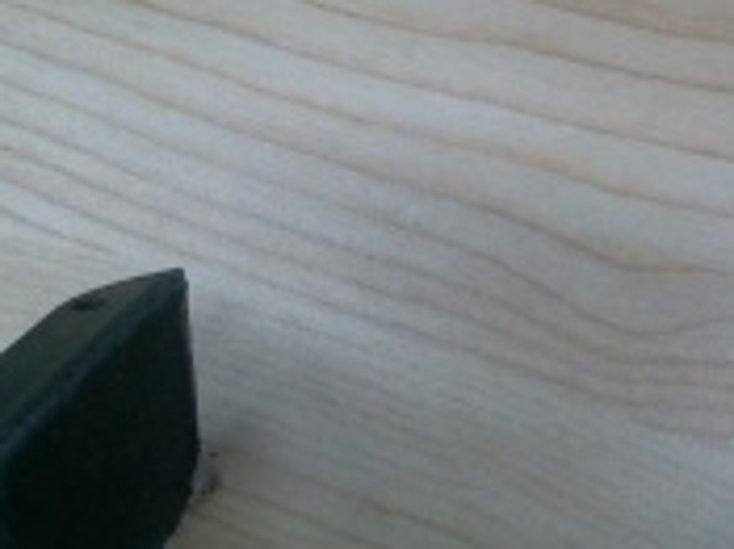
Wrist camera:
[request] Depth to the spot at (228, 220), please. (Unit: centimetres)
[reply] It's 12.1 cm away.
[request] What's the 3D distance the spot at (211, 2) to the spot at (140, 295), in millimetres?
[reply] Looks like 67 mm.
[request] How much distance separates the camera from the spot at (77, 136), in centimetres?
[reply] Close to 13.0 cm.
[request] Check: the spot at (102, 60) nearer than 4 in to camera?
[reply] no
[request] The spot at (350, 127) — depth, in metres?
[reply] It's about 0.125 m away.
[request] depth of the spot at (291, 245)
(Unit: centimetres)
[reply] 11.8 cm, roughly.
